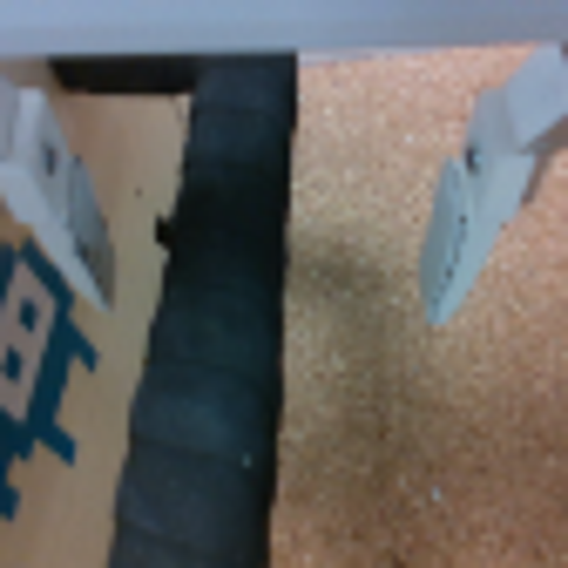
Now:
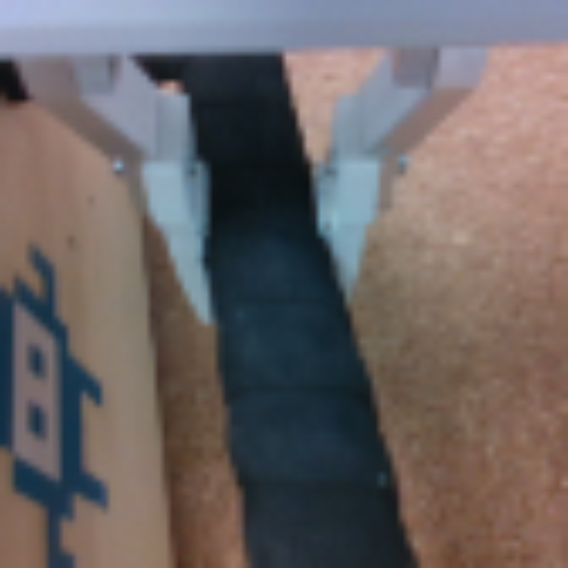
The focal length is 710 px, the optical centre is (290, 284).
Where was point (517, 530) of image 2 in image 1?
out of view
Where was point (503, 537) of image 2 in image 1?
out of view
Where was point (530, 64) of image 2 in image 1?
out of view
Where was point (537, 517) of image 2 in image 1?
out of view
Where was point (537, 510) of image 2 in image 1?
out of view
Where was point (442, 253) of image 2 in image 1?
out of view
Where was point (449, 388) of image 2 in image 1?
out of view
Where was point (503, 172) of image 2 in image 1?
out of view
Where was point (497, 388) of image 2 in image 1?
out of view
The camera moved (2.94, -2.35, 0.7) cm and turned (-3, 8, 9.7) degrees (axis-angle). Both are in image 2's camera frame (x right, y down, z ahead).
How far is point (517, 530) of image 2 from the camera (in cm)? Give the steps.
In image 1: out of view, so can't triangulate
Depth by eye ≈ 26.2 cm
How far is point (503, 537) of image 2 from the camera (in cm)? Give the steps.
In image 1: out of view, so can't triangulate
Depth by eye ≈ 26.1 cm
